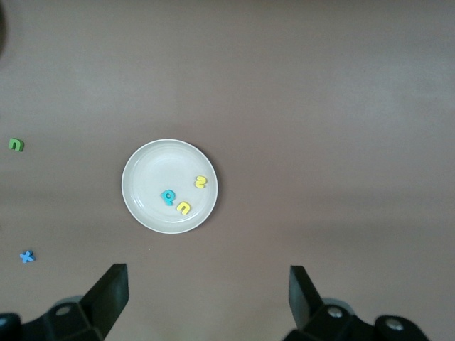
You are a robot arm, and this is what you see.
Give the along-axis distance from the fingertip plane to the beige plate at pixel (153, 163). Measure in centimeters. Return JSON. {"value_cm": 41.7}
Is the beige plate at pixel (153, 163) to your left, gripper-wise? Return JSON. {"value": true}
